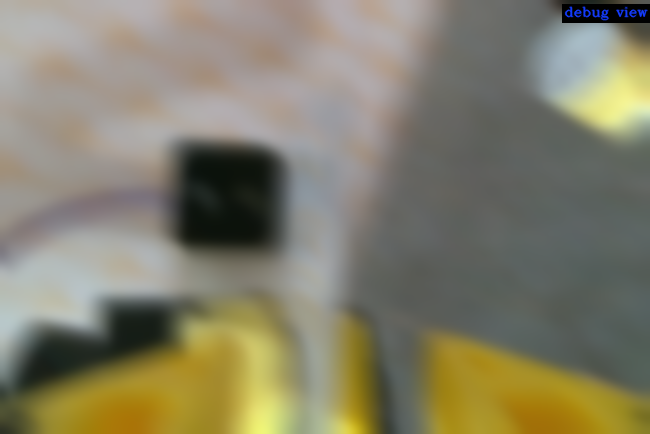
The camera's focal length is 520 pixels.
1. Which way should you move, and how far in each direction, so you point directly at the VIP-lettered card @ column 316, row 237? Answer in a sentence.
Slide 0.4 centimetres to the left and 1.1 centimetres up.
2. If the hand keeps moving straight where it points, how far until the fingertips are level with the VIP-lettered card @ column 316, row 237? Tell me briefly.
2.3 centimetres more.
